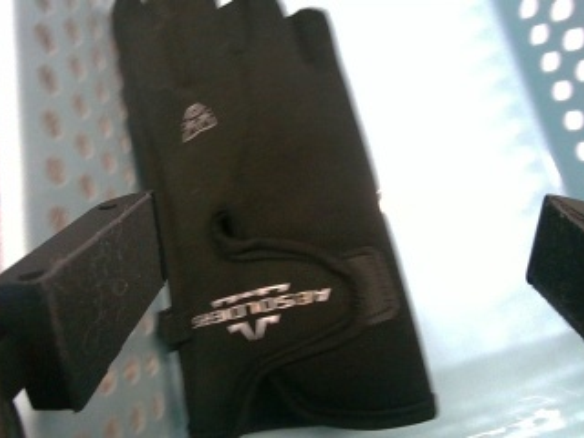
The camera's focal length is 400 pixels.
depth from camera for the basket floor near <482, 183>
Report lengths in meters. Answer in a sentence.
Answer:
The z-distance from the camera to the basket floor near <482, 183> is 0.180 m.
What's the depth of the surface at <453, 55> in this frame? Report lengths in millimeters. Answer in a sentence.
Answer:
In camera coordinates, the surface at <453, 55> has a depth of 196 mm.
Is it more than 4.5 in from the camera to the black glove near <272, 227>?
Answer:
Yes.
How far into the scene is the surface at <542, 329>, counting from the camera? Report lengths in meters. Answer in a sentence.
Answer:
Looking through the camera, the surface at <542, 329> is about 0.164 m away.
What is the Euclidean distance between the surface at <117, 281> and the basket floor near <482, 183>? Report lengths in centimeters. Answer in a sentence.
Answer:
Going straight from the surface at <117, 281> to the basket floor near <482, 183> covers 16.3 cm.
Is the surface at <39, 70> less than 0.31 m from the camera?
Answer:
Yes.
